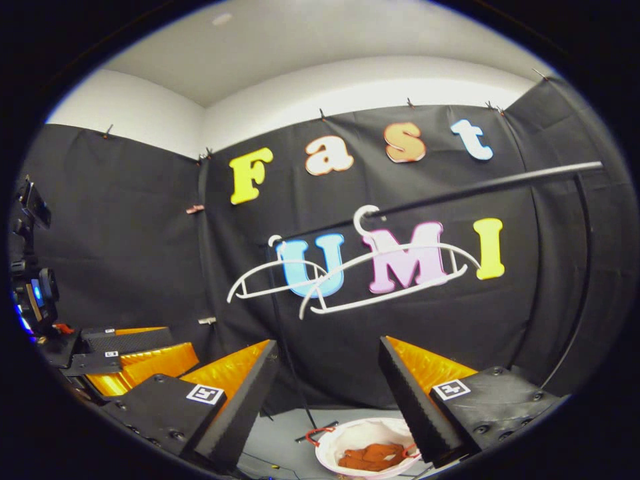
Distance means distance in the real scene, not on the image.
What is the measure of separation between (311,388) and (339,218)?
1065mm

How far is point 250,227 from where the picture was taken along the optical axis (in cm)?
105.2

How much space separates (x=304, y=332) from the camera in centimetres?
95.9

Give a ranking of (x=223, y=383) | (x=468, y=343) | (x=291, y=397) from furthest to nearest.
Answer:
(x=291, y=397), (x=468, y=343), (x=223, y=383)

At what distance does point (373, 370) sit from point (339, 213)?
889 millimetres

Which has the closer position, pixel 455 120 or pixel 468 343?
pixel 468 343

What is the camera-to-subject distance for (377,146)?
92.8 cm

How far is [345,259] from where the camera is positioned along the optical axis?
93.0cm

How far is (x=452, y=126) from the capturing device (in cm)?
82.8

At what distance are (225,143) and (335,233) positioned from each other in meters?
1.449

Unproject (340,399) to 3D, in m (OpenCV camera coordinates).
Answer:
(0.109, 1.015, 0.885)

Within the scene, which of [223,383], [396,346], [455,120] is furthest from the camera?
[455,120]

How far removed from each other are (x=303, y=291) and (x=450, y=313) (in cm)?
69.2

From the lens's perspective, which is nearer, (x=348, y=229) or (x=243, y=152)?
(x=348, y=229)

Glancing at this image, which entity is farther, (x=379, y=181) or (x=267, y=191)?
(x=267, y=191)

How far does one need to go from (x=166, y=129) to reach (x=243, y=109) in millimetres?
770

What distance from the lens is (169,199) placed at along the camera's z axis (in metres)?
0.940

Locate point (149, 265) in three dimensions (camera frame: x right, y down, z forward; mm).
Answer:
(-870, 140, 823)

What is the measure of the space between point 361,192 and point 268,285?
0.669 meters

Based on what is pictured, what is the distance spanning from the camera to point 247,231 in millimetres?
1054

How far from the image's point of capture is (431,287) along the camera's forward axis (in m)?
0.808

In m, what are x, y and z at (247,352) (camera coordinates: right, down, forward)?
(-0.049, 0.086, 0.120)

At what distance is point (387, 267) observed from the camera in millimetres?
868
